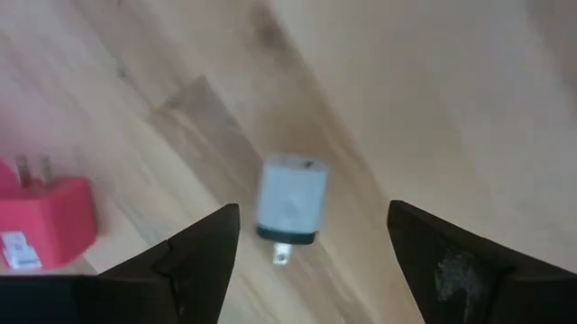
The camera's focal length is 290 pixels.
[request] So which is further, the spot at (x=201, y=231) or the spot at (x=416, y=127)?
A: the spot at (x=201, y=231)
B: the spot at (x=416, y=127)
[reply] B
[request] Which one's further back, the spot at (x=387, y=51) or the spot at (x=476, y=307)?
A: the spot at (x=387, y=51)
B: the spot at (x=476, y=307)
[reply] A
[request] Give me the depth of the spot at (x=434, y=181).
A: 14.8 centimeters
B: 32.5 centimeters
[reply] A
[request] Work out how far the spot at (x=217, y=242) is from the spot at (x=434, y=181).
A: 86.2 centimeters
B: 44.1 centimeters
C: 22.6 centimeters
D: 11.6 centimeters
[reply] D
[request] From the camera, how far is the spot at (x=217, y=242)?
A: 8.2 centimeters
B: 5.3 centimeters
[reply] A
